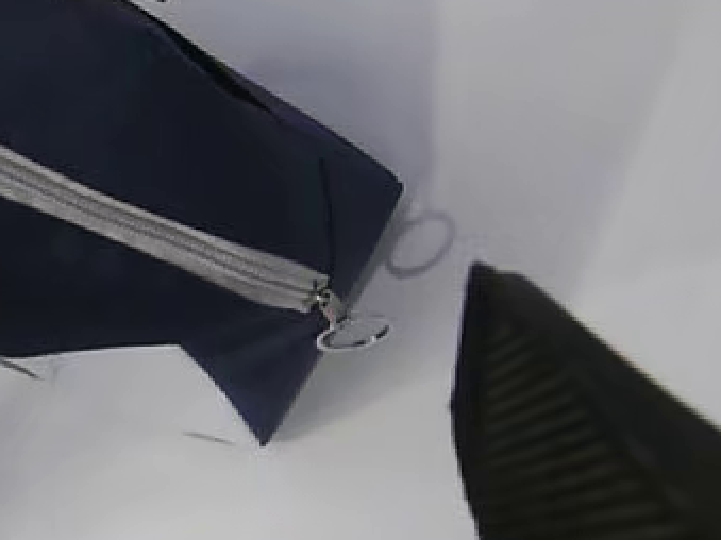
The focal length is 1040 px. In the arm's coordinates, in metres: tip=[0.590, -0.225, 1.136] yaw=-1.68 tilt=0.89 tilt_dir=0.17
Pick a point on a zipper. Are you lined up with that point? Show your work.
Zipper: pixel (273, 281)
Where the gripper would land if lowered vertically: (468, 518)
Gap right in the image ≈ -0.043 m
Gap up in the image ≈ 0.065 m
Image right, in the arm's axes = (cos(yaw), sin(yaw)) = (cos(-1.68), sin(-1.68)) = (-0.109, -0.994)
Image up, in the arm's axes = (-sin(yaw), cos(yaw)) = (0.994, -0.109)
Move = gap right × image right + gap up × image up = -0.043 × (-0.109, -0.994) + 0.065 × (0.994, -0.109) = (0.069, 0.036) m
Goal = tip + move = (0.590, -0.225) + (0.069, 0.036) = (0.659, -0.189) m
Distance to move = √(0.069² + 0.036²) = 0.078 m
Lined up (within 0.02 m)? 0.078 ≥ 0.02, so no
